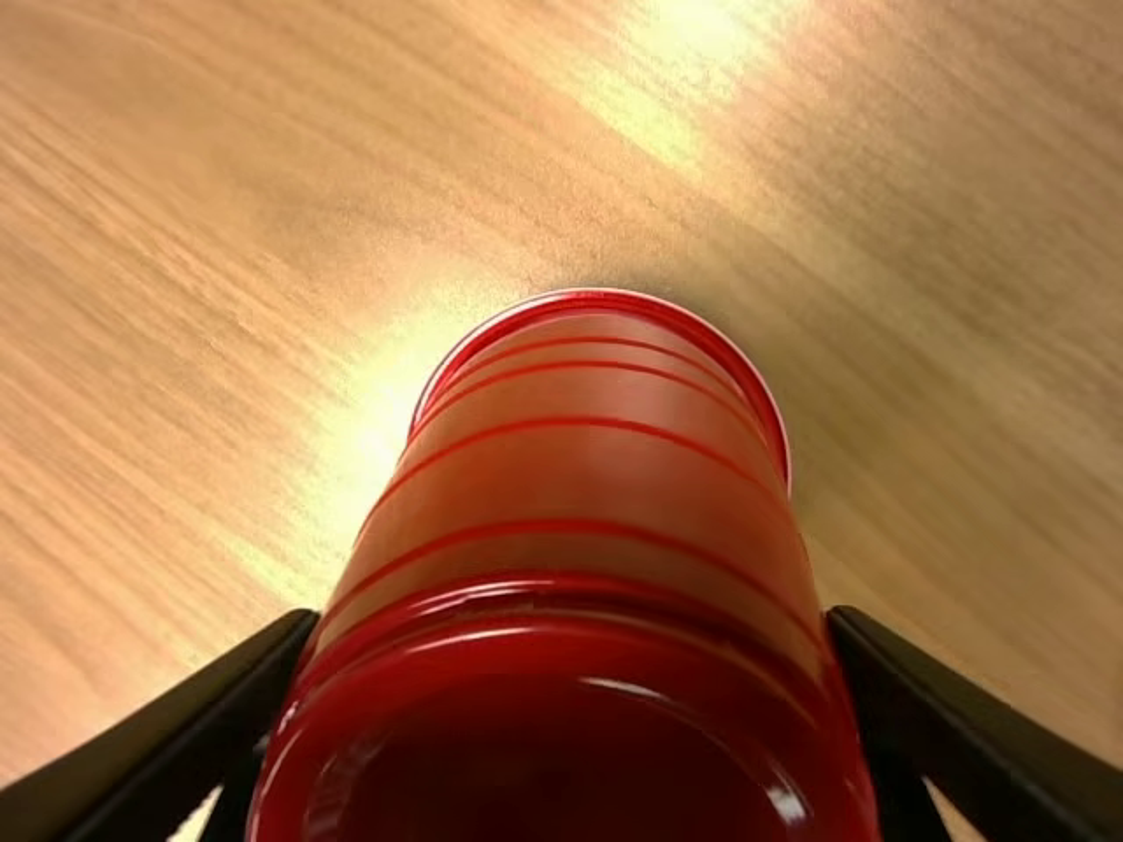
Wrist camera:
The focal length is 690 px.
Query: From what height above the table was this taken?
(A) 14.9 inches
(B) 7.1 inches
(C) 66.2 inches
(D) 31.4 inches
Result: (B)
